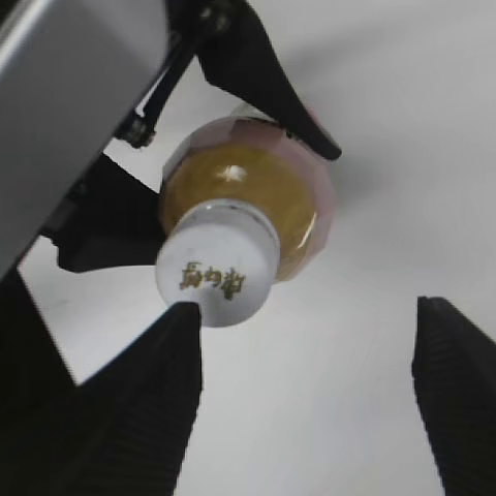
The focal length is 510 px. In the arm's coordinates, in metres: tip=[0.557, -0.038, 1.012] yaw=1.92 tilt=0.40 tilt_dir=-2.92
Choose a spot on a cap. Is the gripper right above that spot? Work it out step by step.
Cap: pixel (214, 280)
Where the gripper would land: (286, 257)
Error right in the image ≈ -0.023 m
Error up in the image ≈ 0.013 m (measured parallel to the ground, though from here the point appears below the landing spot)
Image right, in the arm's axes = (cos(yaw), sin(yaw)) = (cos(1.92), sin(1.92)) = (-0.342, 0.940)
Image up, in the arm's axes = (-sin(yaw), cos(yaw)) = (-0.940, -0.342)
Move = error right * image right + error up * image up = -0.023 * (-0.342, 0.940) + 0.013 * (-0.940, -0.342) = (-0.004, -0.026) m
Goal = tip + move = (0.557, -0.038) + (-0.004, -0.026) = (0.553, -0.064) m
Distance to move = sqrt((-0.004)^2 + (-0.026)^2) = 0.026 m
Lined up (within 0.02 m)? 0.026 >= 0.02, so no
